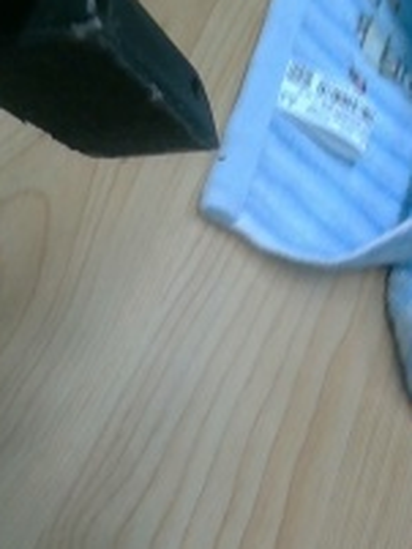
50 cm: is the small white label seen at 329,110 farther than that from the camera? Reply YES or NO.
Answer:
NO
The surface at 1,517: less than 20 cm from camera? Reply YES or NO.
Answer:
YES
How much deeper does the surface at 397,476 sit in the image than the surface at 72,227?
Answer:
5.3 cm
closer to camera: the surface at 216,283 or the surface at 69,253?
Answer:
the surface at 69,253
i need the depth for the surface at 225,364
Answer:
18.0 cm
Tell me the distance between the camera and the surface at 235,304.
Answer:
18.9 cm
